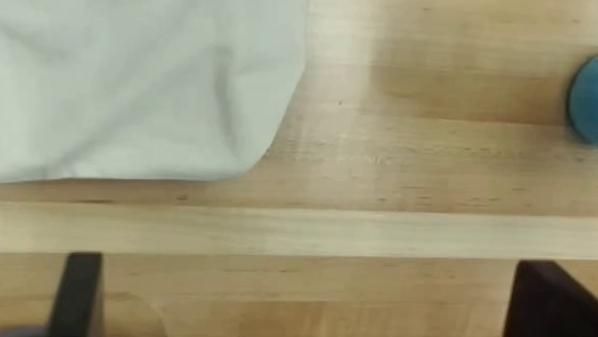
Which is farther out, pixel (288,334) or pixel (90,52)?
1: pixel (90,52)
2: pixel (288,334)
2
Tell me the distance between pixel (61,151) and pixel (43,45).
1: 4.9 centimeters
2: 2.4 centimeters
1
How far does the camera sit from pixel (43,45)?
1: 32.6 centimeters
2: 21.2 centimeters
1
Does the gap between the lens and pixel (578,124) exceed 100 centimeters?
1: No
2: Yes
1
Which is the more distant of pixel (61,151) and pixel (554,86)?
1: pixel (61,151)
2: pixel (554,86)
2
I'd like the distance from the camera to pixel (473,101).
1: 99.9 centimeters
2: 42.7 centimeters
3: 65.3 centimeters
2
